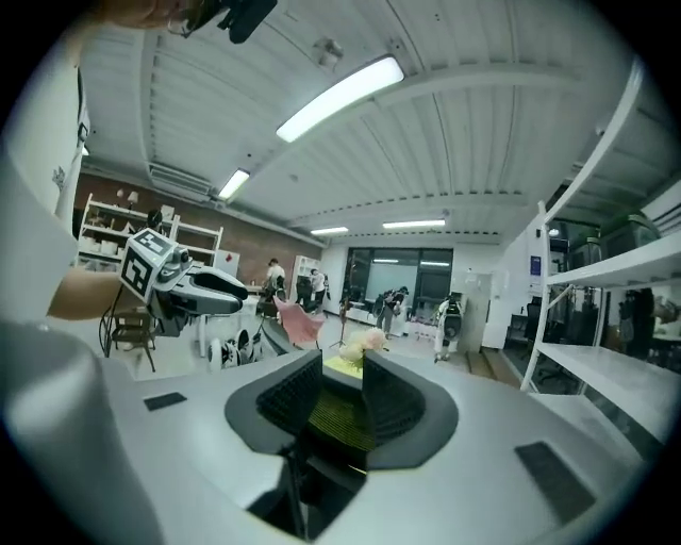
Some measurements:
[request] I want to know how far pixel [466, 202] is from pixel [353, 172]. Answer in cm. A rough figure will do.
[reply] 188 centimetres
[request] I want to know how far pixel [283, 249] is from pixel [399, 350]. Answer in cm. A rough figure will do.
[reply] 445 centimetres
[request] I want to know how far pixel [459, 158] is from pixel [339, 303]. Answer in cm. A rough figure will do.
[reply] 513 centimetres
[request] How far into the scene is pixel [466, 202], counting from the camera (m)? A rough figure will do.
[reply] 2.09 metres
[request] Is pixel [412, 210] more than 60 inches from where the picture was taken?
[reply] yes
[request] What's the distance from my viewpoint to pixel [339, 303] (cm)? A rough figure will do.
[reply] 567 centimetres
